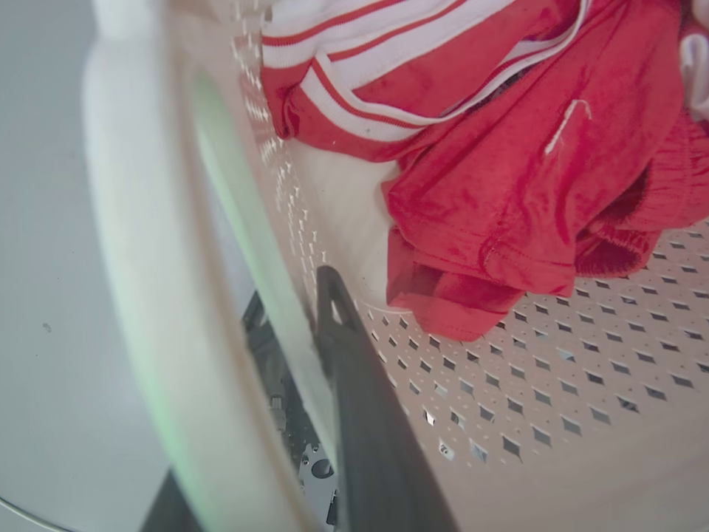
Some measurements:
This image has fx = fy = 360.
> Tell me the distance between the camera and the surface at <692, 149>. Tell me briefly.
The depth is 7.5in.
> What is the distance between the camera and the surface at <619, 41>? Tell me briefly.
7.4in.
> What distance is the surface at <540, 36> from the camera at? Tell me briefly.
It's about 7.6in away.
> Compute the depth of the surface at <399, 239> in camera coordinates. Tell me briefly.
9.2in or so.
